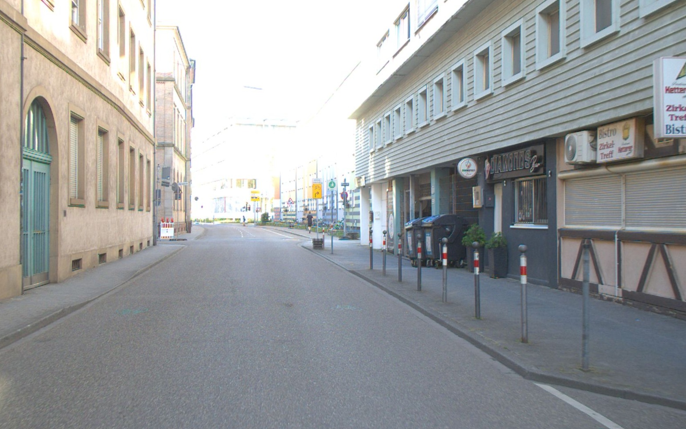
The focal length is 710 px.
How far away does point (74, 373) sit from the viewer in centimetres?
709

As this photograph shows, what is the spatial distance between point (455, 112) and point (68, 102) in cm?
1018

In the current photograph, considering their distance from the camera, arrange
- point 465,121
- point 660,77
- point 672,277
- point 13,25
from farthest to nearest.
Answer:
point 465,121, point 13,25, point 672,277, point 660,77

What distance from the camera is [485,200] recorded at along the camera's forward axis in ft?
60.7

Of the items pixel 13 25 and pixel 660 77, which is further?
pixel 13 25

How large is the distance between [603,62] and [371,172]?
21289 millimetres

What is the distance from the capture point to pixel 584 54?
41.7 feet

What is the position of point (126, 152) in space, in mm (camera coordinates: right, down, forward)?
(-7606, -2090, 24757)

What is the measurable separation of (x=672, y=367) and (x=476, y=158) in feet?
39.0

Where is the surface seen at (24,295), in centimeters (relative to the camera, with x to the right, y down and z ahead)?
(-612, 149, 1352)

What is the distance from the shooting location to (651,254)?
443 inches

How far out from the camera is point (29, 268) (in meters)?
14.9

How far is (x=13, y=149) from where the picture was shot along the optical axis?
42.3 feet

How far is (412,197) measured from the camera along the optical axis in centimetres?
2684

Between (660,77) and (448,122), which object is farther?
(448,122)

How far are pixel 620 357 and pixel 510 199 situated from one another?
918cm

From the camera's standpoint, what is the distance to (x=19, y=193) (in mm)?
13223

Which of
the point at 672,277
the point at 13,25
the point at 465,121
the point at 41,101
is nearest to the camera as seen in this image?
the point at 672,277

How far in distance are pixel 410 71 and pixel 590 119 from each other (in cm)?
1283

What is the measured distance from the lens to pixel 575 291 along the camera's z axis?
13717 millimetres

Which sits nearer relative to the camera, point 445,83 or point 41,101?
point 41,101

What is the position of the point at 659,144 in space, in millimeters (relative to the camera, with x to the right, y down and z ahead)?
(4828, -1014, 11047)

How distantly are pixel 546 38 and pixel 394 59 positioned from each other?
1545cm
